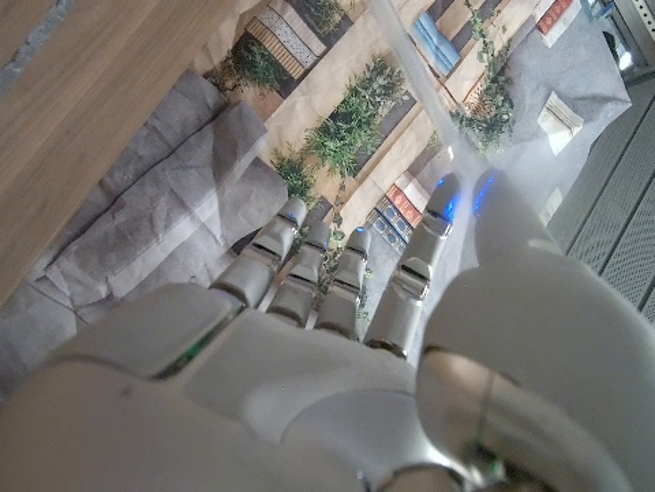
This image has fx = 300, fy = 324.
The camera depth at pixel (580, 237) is 1422 millimeters.
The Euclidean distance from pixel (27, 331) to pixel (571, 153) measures 1201 millimeters.
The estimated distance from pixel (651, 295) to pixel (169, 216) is 1628 millimeters.
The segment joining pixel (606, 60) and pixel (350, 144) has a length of 793 millimeters.
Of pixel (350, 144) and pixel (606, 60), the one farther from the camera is pixel (606, 60).
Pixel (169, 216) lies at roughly 584 millimeters from the camera.
